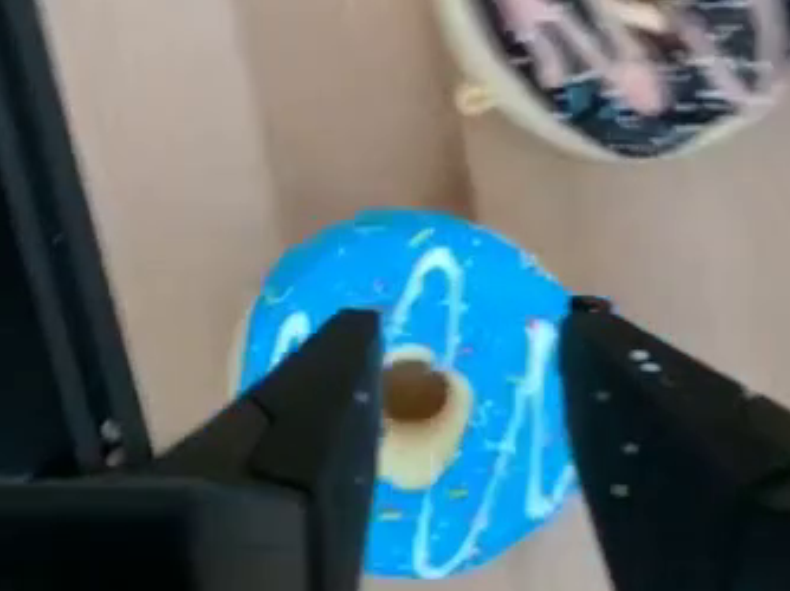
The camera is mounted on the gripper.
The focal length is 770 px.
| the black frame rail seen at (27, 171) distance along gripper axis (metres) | 0.07 |
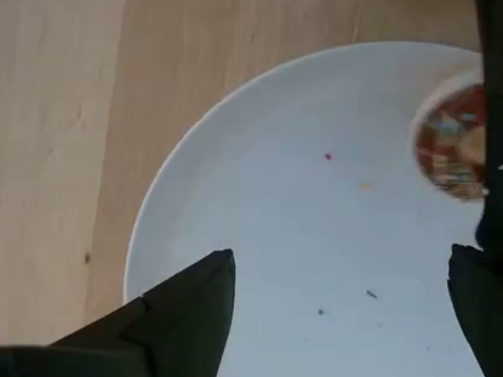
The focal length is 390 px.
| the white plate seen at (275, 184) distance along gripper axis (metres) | 0.05 |
